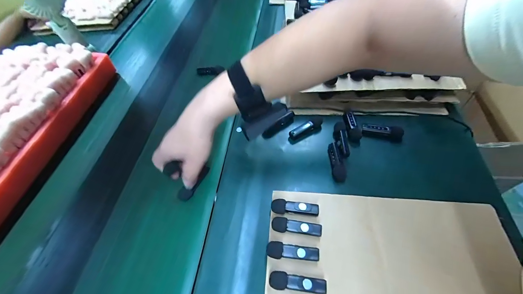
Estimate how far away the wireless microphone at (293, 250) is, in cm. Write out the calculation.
Opposite edges: (266, 249), (319, 253)
Actual span across the line of sight ≈ 6.6 cm
Span in pixels = sqrt((319 - 266)^2 + (253 - 249)^2) = 53 px
Focal length ≈ 230 px
Distance from the camera = focal length * actual span / span in pixels = 230 * 6.6 / 53 = 28.6 cm
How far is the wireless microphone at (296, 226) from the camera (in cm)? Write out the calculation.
Opposite edges: (271, 223), (321, 229)
Actual span across the line of sight ≈ 6.7 cm
Span in pixels = sqrt((321 - 271)^2 + (229 - 223)^2) = 50 px
Distance from the camera = focal length * actual span / span in pixels = 230 * 6.7 / 50 = 30.8 cm
